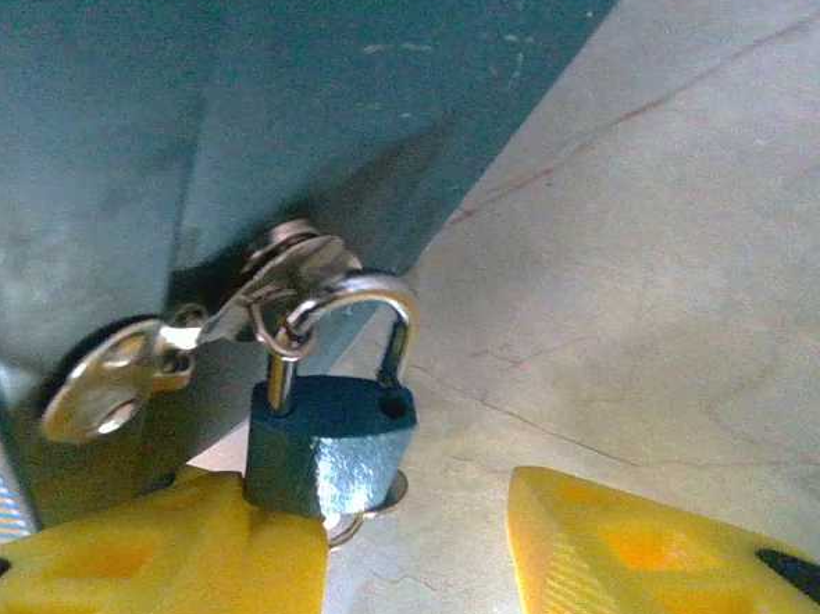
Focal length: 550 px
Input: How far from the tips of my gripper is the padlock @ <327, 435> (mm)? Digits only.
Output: 24
